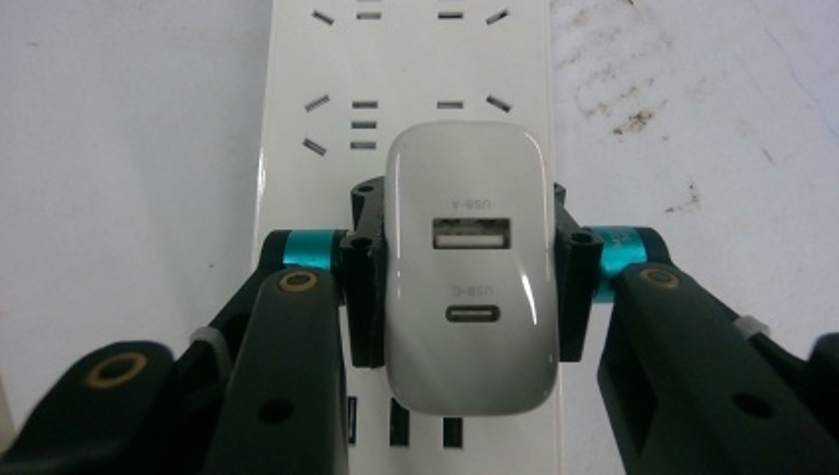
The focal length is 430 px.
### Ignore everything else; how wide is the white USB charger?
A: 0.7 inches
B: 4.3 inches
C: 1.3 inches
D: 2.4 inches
C

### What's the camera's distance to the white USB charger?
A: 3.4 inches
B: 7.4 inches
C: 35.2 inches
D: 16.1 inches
A

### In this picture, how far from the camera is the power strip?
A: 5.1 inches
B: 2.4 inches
A

